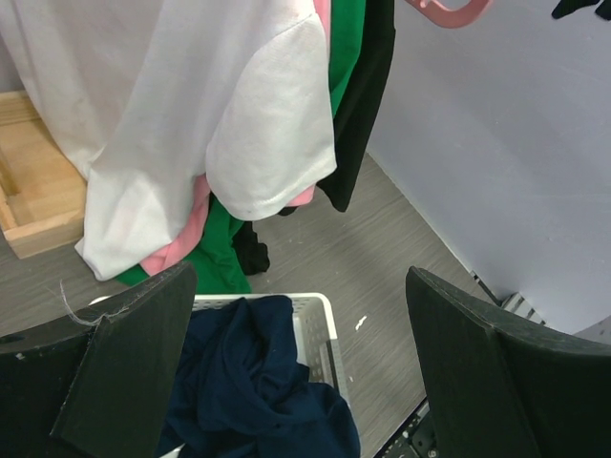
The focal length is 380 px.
Input: Would you say the white slatted basket at (315, 334) is less than 600 mm from the gripper's fingertips? Yes or no?
Output: Yes.
